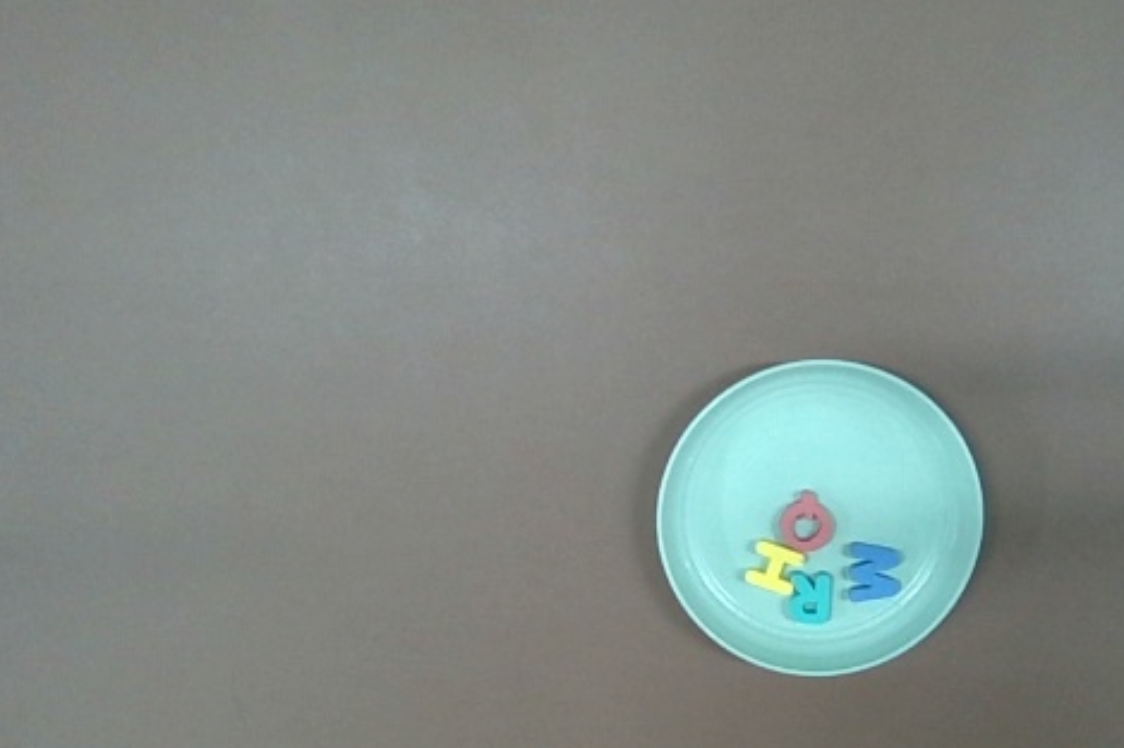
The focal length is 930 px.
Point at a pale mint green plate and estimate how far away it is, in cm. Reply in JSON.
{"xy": [844, 432], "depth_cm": 58.2}
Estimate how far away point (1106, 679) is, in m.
0.615
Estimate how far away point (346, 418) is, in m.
0.589
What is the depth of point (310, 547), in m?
0.606
